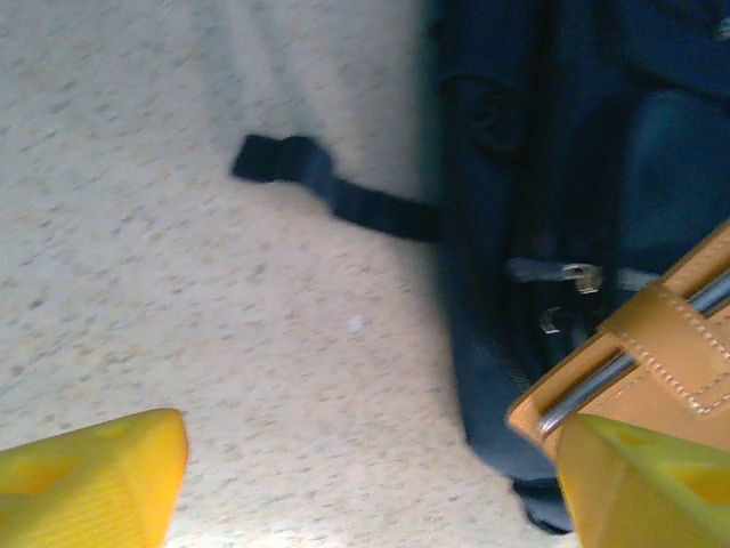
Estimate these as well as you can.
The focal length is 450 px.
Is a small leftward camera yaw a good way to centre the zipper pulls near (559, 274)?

no

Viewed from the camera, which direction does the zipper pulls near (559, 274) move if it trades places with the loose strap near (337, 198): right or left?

left

